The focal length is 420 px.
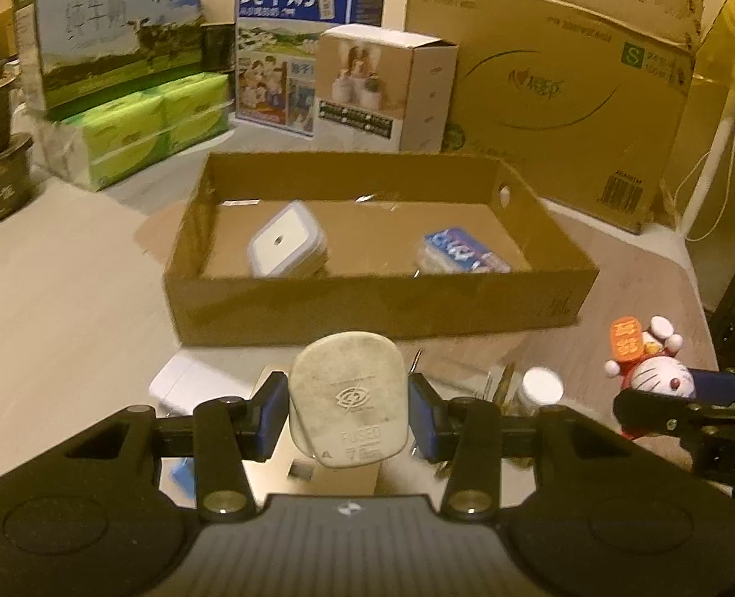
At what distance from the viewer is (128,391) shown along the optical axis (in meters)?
0.25

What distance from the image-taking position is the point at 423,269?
1.226 ft

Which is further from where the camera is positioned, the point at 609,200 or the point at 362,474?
the point at 609,200

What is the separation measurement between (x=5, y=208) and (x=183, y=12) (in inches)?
14.97

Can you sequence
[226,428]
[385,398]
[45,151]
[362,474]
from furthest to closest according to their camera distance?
[45,151], [362,474], [385,398], [226,428]

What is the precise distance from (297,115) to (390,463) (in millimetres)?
539

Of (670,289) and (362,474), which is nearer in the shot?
(362,474)

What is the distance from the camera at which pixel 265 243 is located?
0.34 meters

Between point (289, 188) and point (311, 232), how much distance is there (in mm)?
145

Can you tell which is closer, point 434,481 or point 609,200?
point 434,481

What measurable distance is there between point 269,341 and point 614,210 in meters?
0.49

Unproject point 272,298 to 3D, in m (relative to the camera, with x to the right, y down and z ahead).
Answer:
(-0.061, 0.000, 0.266)

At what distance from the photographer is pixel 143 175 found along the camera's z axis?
47.8 centimetres

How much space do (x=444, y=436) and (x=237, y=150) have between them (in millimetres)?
559

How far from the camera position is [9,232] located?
0.36m

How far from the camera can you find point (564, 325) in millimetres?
354

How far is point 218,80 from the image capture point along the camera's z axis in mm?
545

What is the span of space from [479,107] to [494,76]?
0.166 ft

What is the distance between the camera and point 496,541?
0.173 feet

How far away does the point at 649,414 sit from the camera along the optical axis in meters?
0.16

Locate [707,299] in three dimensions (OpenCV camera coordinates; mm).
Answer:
(926, 15, 859)

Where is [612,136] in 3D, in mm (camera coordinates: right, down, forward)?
(323, -206, 447)

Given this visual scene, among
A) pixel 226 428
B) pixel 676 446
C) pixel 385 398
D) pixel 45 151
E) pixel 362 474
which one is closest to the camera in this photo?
pixel 226 428
